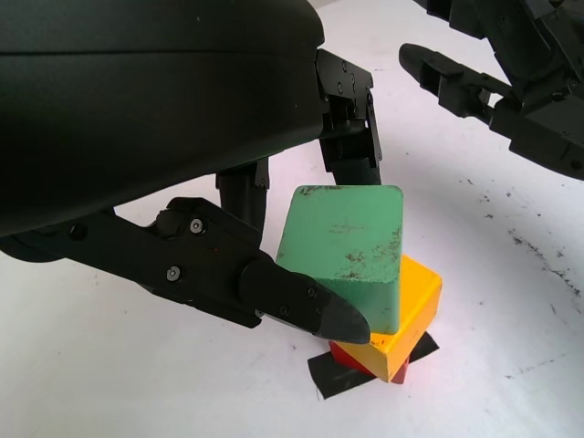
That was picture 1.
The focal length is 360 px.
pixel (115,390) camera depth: 0.250 meters
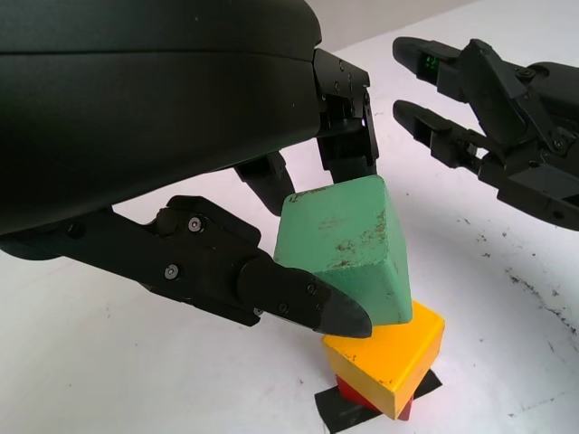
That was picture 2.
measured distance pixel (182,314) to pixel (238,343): 0.058 meters
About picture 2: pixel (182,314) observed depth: 0.298 meters
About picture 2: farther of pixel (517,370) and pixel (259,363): pixel (259,363)
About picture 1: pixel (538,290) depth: 0.228 meters
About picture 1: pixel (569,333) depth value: 0.211 meters
